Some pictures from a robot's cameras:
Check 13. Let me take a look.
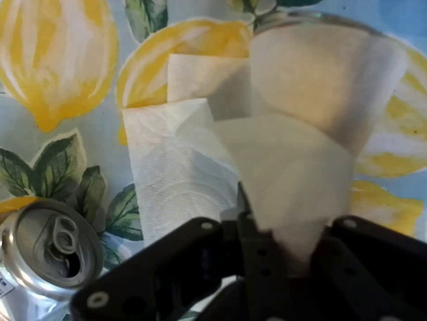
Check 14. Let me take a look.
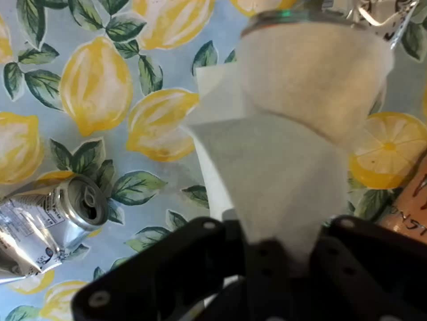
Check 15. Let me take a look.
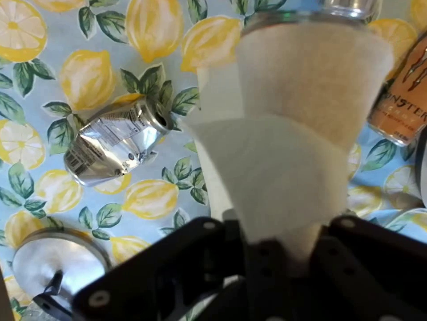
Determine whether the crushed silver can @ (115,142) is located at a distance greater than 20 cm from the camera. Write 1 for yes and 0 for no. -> 1
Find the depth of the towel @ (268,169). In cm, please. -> 13.4 cm
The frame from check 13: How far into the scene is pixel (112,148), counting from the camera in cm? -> 18.8 cm
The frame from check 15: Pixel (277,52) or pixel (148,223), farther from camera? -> pixel (148,223)
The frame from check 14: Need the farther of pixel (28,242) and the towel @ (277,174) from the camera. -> pixel (28,242)
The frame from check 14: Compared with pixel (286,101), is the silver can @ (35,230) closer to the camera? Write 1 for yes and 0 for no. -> 0
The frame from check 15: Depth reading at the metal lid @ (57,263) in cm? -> 51.5 cm
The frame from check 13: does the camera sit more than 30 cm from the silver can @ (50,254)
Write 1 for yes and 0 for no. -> 0
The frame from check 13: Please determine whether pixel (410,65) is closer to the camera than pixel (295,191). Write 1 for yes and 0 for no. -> 0
